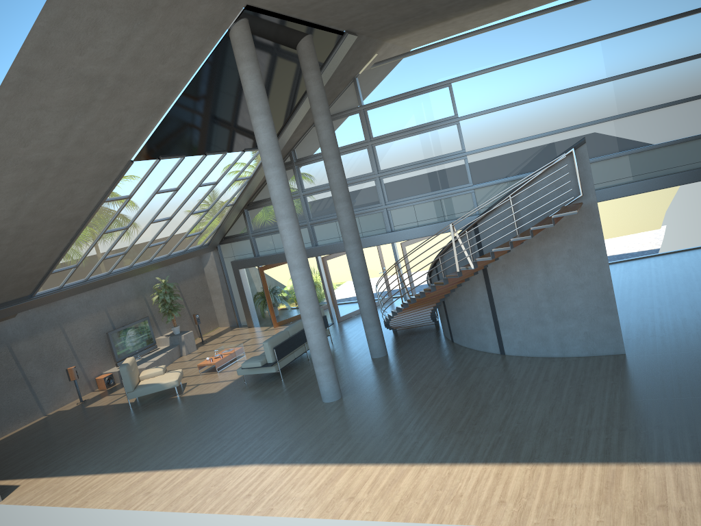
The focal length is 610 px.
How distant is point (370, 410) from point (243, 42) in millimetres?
6635

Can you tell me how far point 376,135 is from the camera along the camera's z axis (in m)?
16.4

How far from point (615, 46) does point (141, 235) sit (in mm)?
12299

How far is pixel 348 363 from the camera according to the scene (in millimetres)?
13381

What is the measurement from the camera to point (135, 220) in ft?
47.2

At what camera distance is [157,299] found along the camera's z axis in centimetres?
1835

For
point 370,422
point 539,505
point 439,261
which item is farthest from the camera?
point 439,261

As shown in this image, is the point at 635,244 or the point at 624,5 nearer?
the point at 624,5

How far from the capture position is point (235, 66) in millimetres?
11546

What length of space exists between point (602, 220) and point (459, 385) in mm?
17057

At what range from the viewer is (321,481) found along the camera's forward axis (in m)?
8.20

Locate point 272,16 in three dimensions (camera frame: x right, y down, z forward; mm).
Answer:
(-1417, -4450, 10978)

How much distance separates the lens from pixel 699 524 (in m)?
5.60

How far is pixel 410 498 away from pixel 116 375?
11863mm

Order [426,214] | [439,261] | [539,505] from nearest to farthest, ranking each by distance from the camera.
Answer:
[539,505]
[439,261]
[426,214]

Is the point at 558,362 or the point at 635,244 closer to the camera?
the point at 558,362

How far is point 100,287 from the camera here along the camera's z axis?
56.5 ft

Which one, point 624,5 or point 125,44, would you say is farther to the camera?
point 624,5

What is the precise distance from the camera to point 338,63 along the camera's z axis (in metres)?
14.5

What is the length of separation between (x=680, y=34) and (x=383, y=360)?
32.8 ft

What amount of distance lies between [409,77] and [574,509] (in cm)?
1201

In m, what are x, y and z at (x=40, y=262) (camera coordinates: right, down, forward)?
(-6.65, -0.01, 13.03)

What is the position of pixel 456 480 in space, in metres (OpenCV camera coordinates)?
(1.30, 2.65, 7.40)
